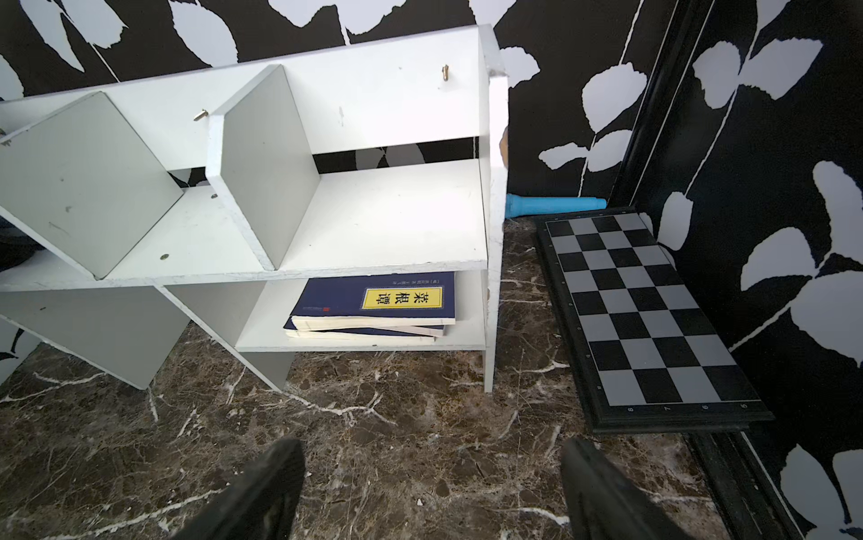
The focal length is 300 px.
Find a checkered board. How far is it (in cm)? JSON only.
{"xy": [657, 374], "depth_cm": 36.9}
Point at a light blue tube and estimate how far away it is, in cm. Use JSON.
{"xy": [519, 205], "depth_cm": 62.5}
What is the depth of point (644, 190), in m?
0.57
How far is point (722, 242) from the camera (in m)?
0.41
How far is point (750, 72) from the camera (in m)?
0.36
